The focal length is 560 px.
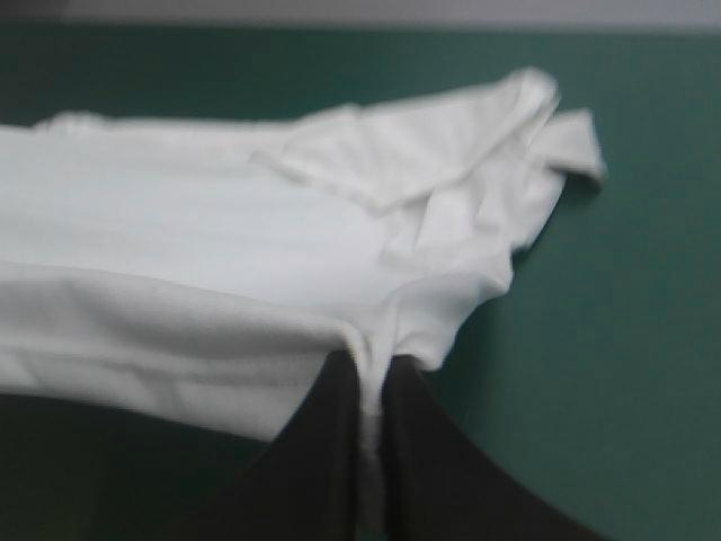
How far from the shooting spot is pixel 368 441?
109 mm

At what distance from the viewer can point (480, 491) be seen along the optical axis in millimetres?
69

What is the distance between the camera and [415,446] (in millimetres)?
81

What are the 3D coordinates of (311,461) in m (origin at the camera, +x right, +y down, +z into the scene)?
(-0.007, 0.030, 0.077)

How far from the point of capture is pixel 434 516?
6.3 cm

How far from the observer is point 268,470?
0.246 feet

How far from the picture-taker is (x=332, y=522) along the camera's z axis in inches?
2.49

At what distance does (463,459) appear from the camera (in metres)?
0.078

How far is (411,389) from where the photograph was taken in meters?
0.099

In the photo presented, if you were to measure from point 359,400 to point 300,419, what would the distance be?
0.69 inches

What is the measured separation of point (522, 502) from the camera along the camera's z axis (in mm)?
67

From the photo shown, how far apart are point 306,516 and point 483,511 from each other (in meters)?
0.020

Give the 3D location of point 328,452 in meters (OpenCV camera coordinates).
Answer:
(-0.004, 0.030, 0.080)

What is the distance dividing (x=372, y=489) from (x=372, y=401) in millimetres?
17

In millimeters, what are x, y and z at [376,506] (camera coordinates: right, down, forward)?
(3, 50, 108)
